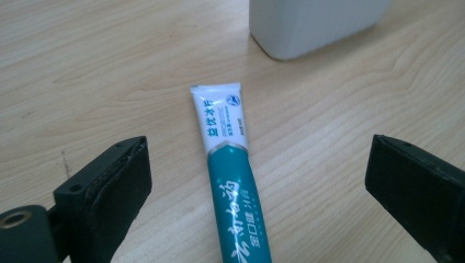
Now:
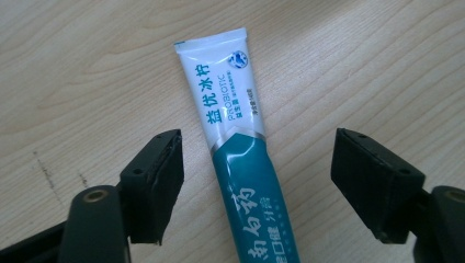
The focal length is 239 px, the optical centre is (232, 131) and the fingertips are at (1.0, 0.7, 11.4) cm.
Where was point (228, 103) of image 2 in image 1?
[224, 125]
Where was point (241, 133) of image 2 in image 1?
[231, 145]
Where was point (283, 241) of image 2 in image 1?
[256, 225]
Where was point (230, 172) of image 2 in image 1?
[220, 169]
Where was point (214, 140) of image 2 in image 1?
[210, 147]
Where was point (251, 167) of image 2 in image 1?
[236, 167]
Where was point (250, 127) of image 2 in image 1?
[238, 142]
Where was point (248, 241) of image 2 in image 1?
[229, 221]
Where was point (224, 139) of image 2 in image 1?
[218, 148]
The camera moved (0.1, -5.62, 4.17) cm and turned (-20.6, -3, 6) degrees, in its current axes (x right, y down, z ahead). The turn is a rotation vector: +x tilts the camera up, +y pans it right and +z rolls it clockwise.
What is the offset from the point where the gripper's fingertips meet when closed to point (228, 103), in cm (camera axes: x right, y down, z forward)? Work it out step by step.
In image 1: (224, 125)
Lens distortion: small
Without the rotation = (224, 125) rotated by (20.6, 3, -6) degrees = (231, 35)
Disparity in y = 35 − 103 = -68 px
Pixels from centre = 35 − 131 = -96 px
Depth = (focal length × move down − pixels from centre × move ahead) / disparity = (239 × (-5.62) − (-96) × 4.17) / (-68) = (-1343.18 − (-400.32)) / (-68) = -942.86 / (-68) = 13.9 cm
Right of the camera = (x − centre x) × depth / focal length = (228 − 232) × 13.9 / 239 = -0.2 cm
Down from the camera = (y − centre y) × depth / focal length = (103 − 131) × 13.9 / 239 = -1.6 cm
Offset = (right, down, depth) − fingertips = (-0.2, -1.6, 13.9) − (1.0, 0.7, 11.4) = (-1.2, -2.3, 2.5) cm
Between the fingers? no
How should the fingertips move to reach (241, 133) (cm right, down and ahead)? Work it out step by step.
In image 1: (231, 145)
Lens distortion: small
Without the rotation = (231, 145) rotated by (20.6, 3, -6) degrees = (241, 56)
Disparity in y = 56 − 133 = -77 px
Pixels from centre = 56 − 131 = -75 px
Depth = (focal length × move down − pixels from centre × move ahead) / disparity = (239 × (-5.62) − (-75) × 4.17) / (-77) = (-1343.18 − (-312.75)) / (-77) = -1030.43 / (-77) = 13.4 cm
Right of the camera = (x − centre x) × depth / focal length = (241 − 232) × 13.4 / 239 = 0.5 cm
Down from the camera = (y − centre y) × depth / focal length = (133 − 131) × 13.4 / 239 = 0.1 cm
Offset = (right, down, depth) − fingertips = (0.5, 0.1, 13.4) − (1.0, 0.7, 11.4) = (-0.5, -0.6, 2.0) cm
Between the fingers? no
